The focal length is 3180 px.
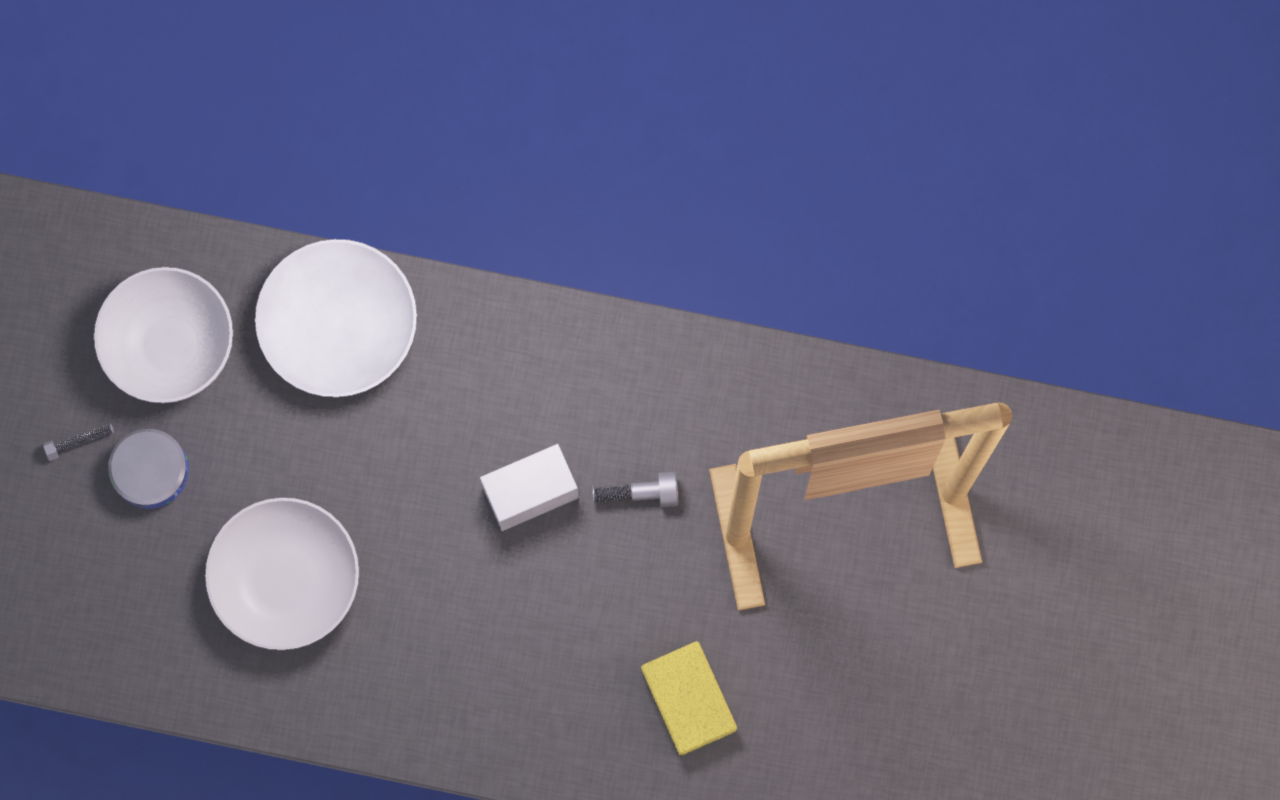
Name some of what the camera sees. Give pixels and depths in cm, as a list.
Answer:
- sponge (689, 698): 345.5 cm
- can (148, 468): 349.6 cm

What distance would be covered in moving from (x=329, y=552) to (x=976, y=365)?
3.675 feet

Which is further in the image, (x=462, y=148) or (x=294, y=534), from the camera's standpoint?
(x=462, y=148)

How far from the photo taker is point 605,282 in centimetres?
428.6

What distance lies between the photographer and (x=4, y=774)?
4.158 m

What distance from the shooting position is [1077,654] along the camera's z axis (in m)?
3.490

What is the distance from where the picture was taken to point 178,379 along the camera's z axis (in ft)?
11.629

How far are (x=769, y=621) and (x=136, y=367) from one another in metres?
0.760

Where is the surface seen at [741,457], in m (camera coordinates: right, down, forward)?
(0.098, 0.055, 3.055)

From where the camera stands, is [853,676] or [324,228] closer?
[853,676]

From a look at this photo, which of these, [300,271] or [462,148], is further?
[462,148]

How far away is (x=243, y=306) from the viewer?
140.43 inches

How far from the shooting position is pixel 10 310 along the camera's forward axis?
3566 millimetres

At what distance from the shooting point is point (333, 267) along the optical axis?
3.556 m

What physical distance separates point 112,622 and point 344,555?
267 millimetres

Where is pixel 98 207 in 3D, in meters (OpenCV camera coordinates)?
(-0.612, -0.218, 3.589)

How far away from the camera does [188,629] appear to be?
11.470 ft

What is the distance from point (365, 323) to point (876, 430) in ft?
2.462
